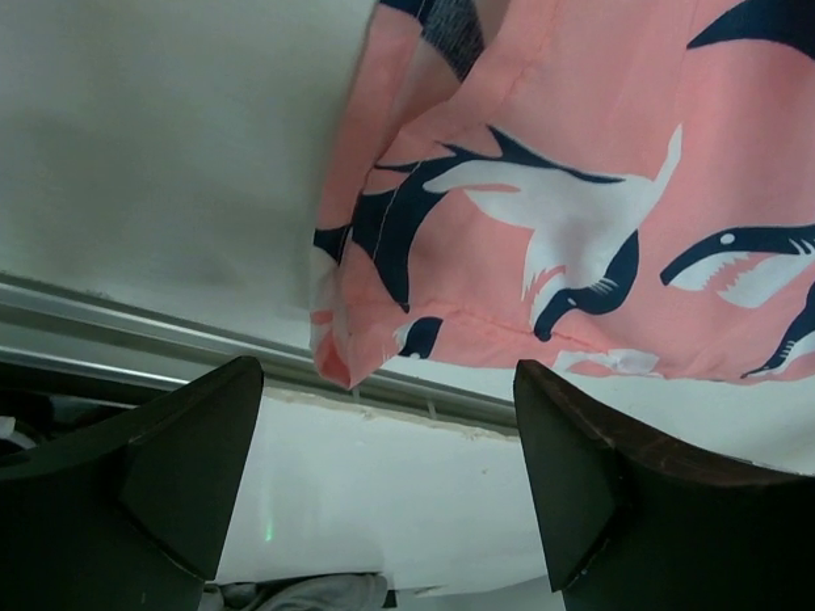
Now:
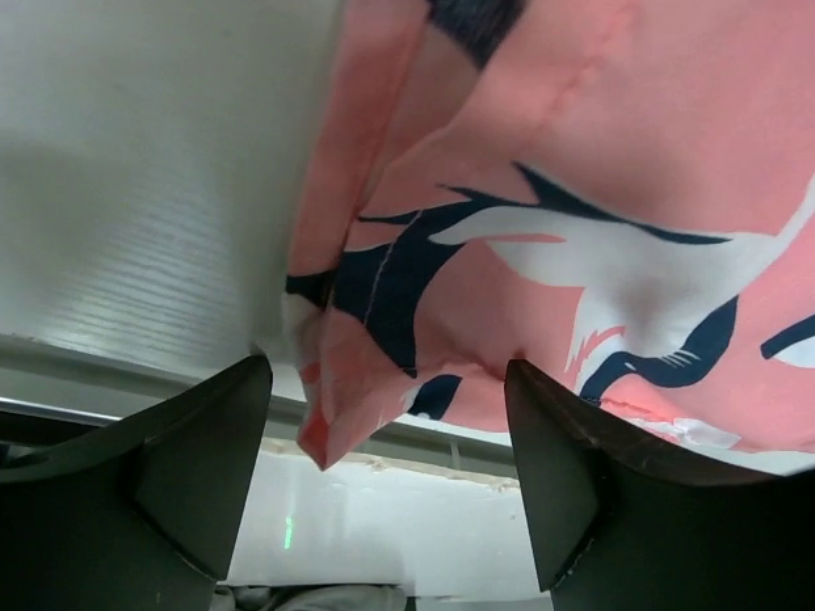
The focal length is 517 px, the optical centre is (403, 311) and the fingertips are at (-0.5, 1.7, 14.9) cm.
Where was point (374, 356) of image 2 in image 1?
[378, 290]
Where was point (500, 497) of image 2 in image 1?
[473, 447]
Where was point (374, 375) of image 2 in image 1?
[378, 308]
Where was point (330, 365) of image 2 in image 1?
[346, 296]
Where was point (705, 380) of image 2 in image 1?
[624, 306]
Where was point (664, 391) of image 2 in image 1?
[596, 319]
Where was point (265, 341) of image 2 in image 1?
[288, 296]
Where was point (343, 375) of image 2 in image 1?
[355, 305]
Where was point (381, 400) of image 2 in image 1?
[383, 332]
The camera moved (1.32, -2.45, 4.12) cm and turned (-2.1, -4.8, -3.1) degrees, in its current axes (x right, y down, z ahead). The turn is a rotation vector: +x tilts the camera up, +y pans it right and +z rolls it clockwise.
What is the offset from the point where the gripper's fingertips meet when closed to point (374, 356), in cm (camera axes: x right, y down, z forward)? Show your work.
In image 1: (378, 290)
Lens distortion: small
With the camera's turn undone = (378, 290) rotated by (2.1, 4.8, 3.1) degrees = (423, 271)
Disparity in y = 271 - 356 = -85 px
Pixels from centre = 271 - 311 = -40 px
Depth = (focal length * move down - pixels from centre * move ahead) / disparity = (517 * (-2.45) - (-40) * 4.12) / (-85) = (-1266.65 - (-164.8)) / (-85) = -1101.85 / (-85) = 13.0 cm
Right of the camera = (x - centre x) * depth / focal length = (374 - 403) * 13.0 / 517 = -0.7 cm
Down from the camera = (y - centre y) * depth / focal length = (356 - 311) * 13.0 / 517 = 1.1 cm
Offset = (right, down, depth) - fingertips = (-0.7, 1.1, 13.0) - (-0.5, 1.7, 14.9) = (-0.2, -0.6, -1.9) cm
Would closing now pinch that exact spot? no
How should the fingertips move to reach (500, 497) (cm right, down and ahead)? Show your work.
In image 1: (473, 447)
Lens distortion: small
With the camera's turn undone = (473, 447) rotated by (2.1, 4.8, 3.1) degrees = (510, 433)
Disparity in y = 433 - 497 = -64 px
Pixels from centre = 433 - 311 = 122 px
Depth = (focal length * move down - pixels from centre * move ahead) / disparity = (517 * (-2.45) - 122 * 4.12) / (-64) = (-1266.65 - 502.64) / (-64) = -1769.29 / (-64) = 27.6 cm
Right of the camera = (x - centre x) * depth / focal length = (500 - 403) * 27.6 / 517 = 5.2 cm
Down from the camera = (y - centre y) * depth / focal length = (497 - 311) * 27.6 / 517 = 9.9 cm
Offset = (right, down, depth) - fingertips = (5.2, 9.9, 27.6) - (-0.5, 1.7, 14.9) = (5.7, 8.2, 12.7) cm
Would closing now pinch that exact spot? no
